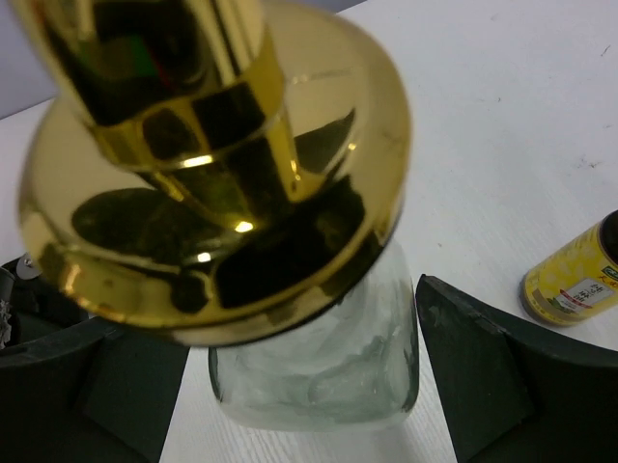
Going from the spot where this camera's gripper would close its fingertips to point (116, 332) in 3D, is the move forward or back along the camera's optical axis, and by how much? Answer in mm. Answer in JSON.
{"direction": "back", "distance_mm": 59}

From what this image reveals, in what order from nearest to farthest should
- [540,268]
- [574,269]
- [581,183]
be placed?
1. [574,269]
2. [540,268]
3. [581,183]

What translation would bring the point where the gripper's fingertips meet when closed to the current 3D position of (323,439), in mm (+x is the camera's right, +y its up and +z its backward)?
(12, -115, -95)

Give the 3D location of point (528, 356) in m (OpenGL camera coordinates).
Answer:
(0.042, -0.024, -0.071)

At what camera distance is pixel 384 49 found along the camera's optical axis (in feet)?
1.181

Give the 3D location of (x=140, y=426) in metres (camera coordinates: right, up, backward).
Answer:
(-0.043, -0.052, -0.099)

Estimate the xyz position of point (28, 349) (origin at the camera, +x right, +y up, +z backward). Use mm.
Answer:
(-57, -25, -77)

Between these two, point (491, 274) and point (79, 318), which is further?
point (79, 318)

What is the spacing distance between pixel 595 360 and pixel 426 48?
385 millimetres

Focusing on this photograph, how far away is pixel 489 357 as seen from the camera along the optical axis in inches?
3.38

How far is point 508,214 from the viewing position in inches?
11.57

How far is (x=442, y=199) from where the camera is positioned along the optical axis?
1.007ft

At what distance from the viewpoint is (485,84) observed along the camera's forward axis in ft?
1.155

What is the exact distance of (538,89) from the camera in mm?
342

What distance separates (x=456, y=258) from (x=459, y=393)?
7.68 inches

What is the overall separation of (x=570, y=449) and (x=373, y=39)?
0.380 metres

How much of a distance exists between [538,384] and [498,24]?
0.424 metres

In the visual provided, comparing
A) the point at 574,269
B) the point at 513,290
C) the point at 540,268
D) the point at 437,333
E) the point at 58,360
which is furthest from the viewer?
the point at 513,290

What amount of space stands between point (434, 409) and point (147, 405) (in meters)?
0.201

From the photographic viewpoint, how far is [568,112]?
327 millimetres

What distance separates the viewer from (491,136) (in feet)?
1.071

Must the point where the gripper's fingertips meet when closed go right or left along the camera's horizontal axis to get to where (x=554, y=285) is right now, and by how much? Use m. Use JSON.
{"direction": "right", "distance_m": 0.145}

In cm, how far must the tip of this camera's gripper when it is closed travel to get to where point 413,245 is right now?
16.7

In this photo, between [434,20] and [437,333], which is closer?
[437,333]

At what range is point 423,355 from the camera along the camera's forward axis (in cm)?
25.9

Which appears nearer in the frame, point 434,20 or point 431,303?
point 431,303

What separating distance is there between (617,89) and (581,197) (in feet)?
0.398
